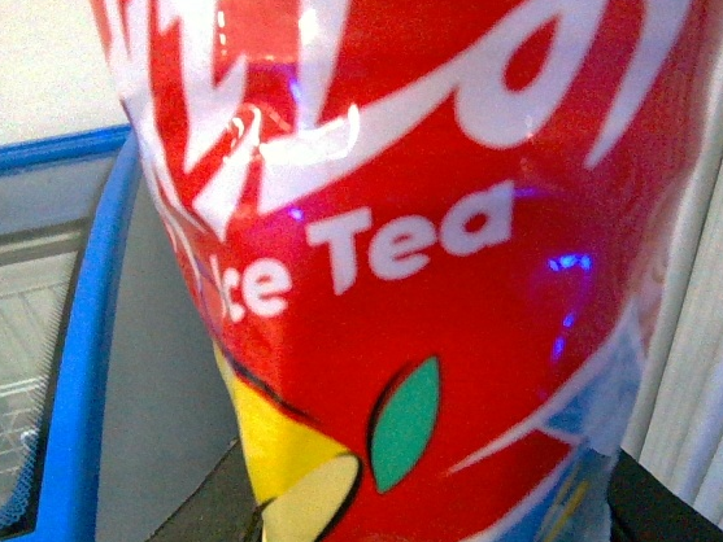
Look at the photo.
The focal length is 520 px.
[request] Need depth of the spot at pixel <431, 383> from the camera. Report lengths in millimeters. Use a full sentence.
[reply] The camera depth at the spot at pixel <431, 383> is 62 mm.
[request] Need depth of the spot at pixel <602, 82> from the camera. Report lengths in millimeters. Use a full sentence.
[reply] The camera depth at the spot at pixel <602, 82> is 56 mm.
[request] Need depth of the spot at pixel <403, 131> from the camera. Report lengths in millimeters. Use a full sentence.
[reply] The camera depth at the spot at pixel <403, 131> is 53 mm.
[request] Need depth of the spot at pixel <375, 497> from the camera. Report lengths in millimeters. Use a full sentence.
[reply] The camera depth at the spot at pixel <375, 497> is 65 mm.
